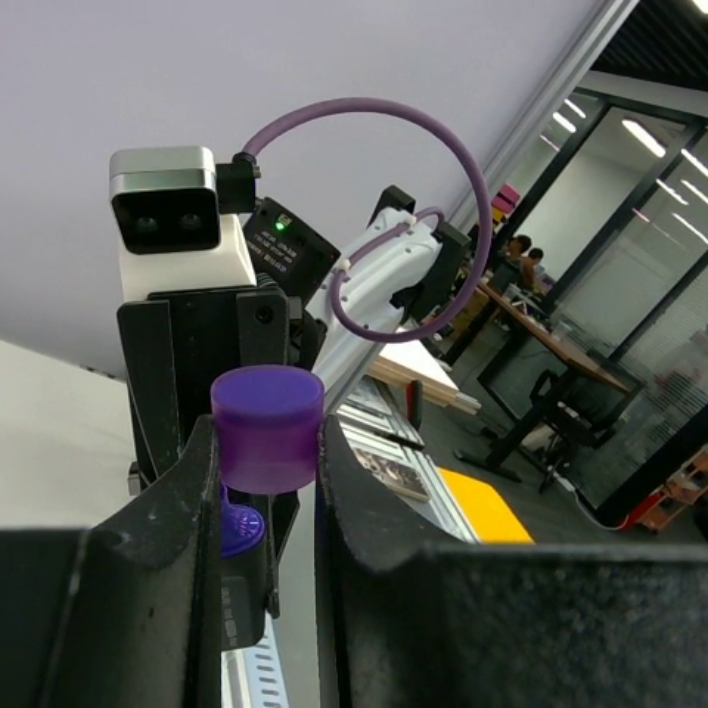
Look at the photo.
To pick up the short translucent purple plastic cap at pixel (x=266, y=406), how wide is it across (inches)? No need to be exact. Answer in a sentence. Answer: Measured across, the short translucent purple plastic cap at pixel (x=266, y=406) comes to 1 inch.
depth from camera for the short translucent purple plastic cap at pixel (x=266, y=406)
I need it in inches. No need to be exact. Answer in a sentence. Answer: In this image, the depth of the short translucent purple plastic cap at pixel (x=266, y=406) is roughly 5 inches.
